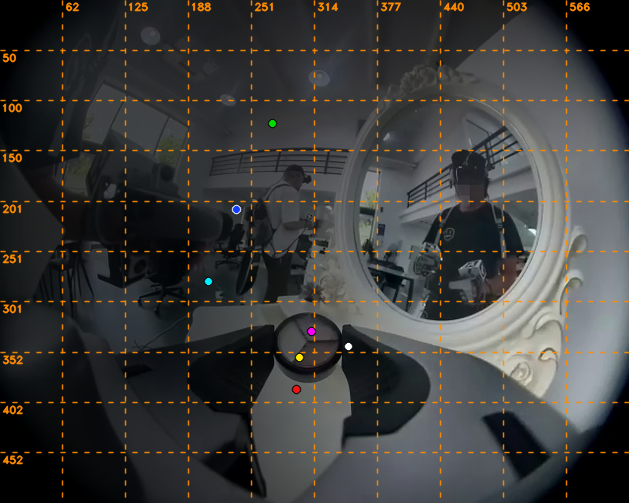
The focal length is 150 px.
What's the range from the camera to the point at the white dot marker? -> Measured from the camera, the point at the white dot marker is 8.6 cm away.
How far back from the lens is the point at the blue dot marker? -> The camera sees the point at the blue dot marker at a depth of 547.2 cm.
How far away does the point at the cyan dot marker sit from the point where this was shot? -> Measured from the camera, the point at the cyan dot marker is 244.3 cm away.
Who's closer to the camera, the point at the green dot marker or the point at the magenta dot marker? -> Between the point at the green dot marker and the point at the magenta dot marker, the one that comes first in depth is the point at the magenta dot marker.
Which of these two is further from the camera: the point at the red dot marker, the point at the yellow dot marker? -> Between the point at the red dot marker and the point at the yellow dot marker, the greater distance from the camera belongs to the point at the red dot marker.
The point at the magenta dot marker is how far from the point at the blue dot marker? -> Straight-line distance, the point at the blue dot marker to the point at the magenta dot marker: 641.7 cm.
